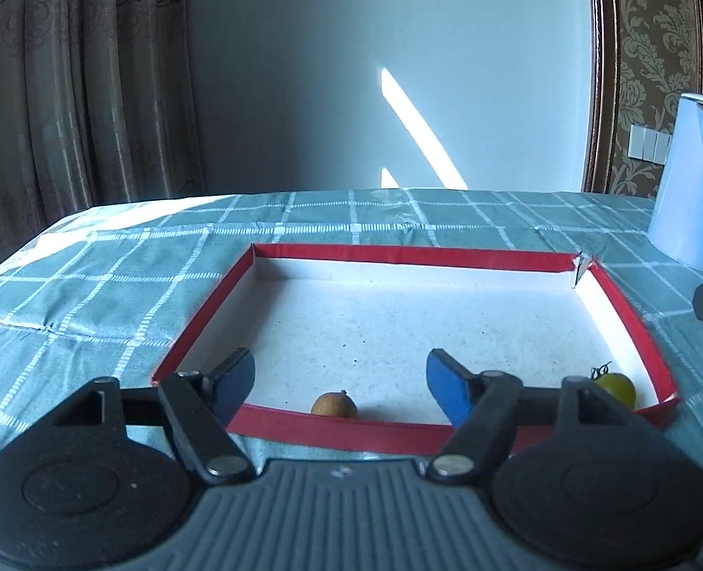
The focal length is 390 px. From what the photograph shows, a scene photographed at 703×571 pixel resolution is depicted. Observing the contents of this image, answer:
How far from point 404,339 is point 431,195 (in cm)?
35.5

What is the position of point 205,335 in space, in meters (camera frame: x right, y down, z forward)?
(-0.102, 0.036, 0.256)

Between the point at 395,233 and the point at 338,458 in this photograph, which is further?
the point at 395,233

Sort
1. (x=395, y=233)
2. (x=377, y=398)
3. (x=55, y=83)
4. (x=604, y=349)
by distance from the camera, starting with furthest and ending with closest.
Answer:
(x=55, y=83)
(x=395, y=233)
(x=604, y=349)
(x=377, y=398)

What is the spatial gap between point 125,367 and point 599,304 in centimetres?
38.4

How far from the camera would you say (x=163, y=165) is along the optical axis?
3.416 ft

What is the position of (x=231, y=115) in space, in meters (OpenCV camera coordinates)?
(-0.381, -0.538, 1.100)

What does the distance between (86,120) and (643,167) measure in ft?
4.817

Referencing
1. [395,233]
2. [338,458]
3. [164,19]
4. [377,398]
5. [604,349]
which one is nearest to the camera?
[338,458]

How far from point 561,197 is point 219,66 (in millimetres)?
1044

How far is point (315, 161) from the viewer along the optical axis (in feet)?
3.712

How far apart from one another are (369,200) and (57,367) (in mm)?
449

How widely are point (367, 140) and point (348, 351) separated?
92.5 centimetres

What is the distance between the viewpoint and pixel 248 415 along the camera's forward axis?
0.185 metres

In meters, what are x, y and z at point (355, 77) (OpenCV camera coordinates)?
(0.013, -0.585, 0.976)

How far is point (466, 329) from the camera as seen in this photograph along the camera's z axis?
285 millimetres

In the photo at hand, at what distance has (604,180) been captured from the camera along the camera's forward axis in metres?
0.841

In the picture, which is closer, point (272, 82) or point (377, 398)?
point (377, 398)

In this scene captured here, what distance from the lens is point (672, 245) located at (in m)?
0.391

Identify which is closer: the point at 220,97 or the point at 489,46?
the point at 489,46

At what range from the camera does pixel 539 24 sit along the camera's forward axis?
75.8 cm

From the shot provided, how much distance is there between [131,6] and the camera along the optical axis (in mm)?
750

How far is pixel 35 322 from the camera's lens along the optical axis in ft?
0.904
